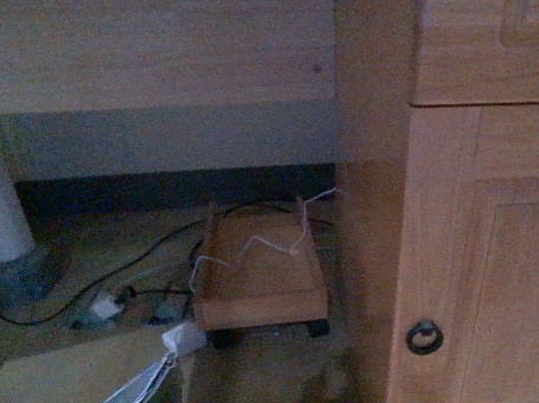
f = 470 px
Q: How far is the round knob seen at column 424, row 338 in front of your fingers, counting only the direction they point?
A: 32.7 centimeters
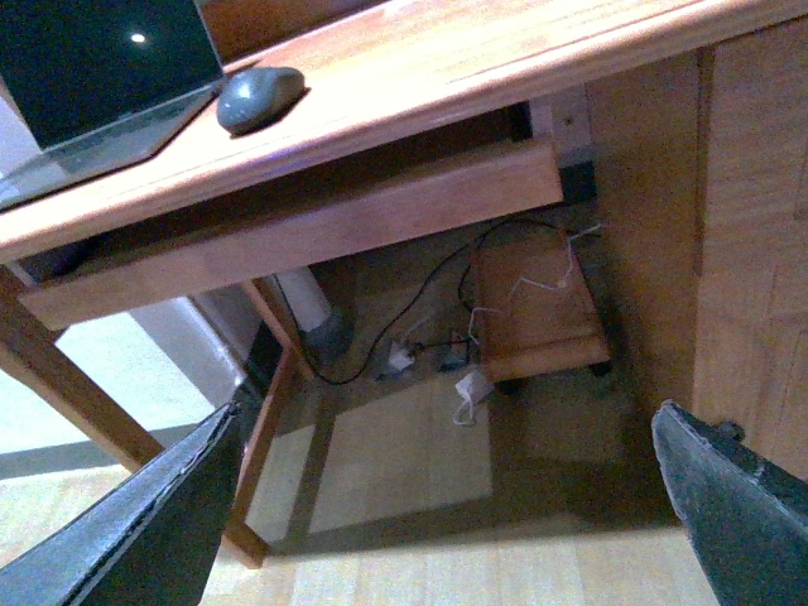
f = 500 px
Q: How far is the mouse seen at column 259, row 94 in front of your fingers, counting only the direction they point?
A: 35.6 centimeters
